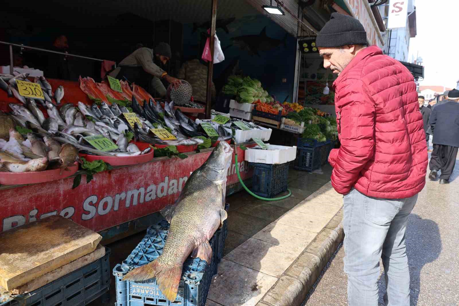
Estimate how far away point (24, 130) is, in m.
2.773
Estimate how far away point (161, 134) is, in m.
3.980
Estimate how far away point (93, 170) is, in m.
2.682
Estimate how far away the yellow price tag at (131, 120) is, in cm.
410.5
